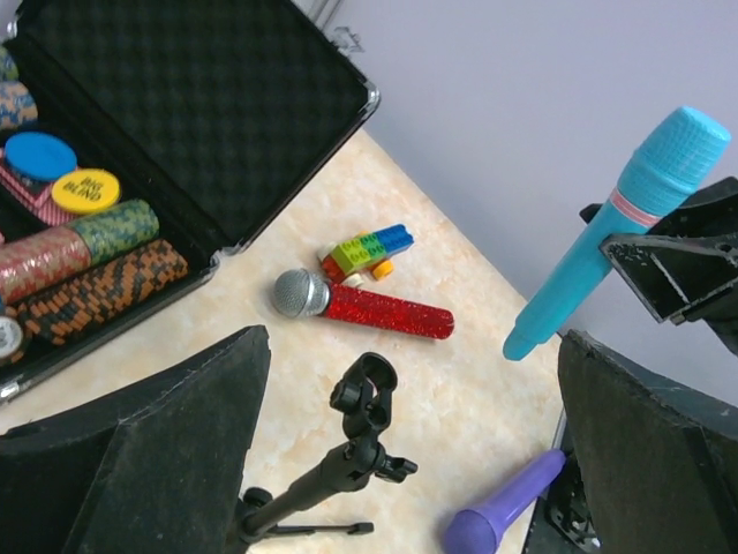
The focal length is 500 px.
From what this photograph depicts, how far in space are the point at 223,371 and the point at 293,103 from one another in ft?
1.241

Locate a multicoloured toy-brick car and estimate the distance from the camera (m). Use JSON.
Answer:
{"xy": [368, 251], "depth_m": 0.587}

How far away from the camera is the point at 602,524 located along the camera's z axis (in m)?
0.109

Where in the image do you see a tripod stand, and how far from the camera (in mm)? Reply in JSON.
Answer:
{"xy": [364, 398], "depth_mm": 276}

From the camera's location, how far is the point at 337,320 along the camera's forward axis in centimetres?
54.7

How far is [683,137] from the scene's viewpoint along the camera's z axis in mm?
280

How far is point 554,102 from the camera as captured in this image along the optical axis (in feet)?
2.452

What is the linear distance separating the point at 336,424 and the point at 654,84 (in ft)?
2.069

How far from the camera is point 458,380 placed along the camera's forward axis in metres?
0.621

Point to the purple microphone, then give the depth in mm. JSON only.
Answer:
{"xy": [502, 514], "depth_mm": 481}

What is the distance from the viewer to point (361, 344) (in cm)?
56.5

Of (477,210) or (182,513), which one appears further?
(477,210)

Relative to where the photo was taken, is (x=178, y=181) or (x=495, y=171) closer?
(x=178, y=181)

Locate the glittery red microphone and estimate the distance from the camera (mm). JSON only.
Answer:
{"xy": [373, 306], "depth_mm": 558}

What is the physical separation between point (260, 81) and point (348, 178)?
0.292 meters

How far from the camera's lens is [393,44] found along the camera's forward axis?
2.725ft

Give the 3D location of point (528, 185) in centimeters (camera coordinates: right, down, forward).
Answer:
(26.9, -15.4, 81.9)

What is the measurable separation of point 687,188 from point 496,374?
42.6 centimetres

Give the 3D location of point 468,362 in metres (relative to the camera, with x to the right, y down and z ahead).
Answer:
(0.133, 0.114, 0.653)

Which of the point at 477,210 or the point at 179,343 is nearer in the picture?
the point at 179,343

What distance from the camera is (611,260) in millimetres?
328
